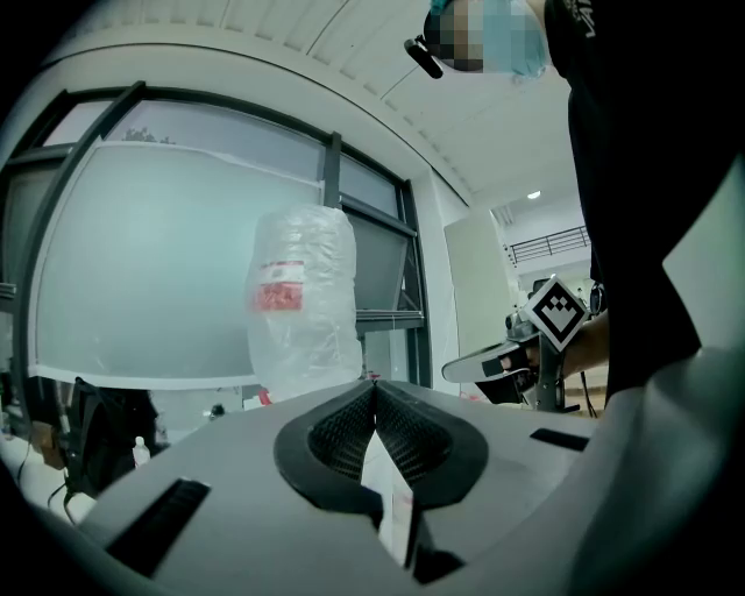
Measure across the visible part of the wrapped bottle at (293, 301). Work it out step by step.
Physical size ≈ 26.3 cm
Opposite edges: (246, 304), (354, 299)
Size in the image = √((354 − 246)² + (304 − 299)²) = 108 px
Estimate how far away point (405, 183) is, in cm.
198.4
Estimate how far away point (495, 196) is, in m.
2.342
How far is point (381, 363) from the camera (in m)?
1.959
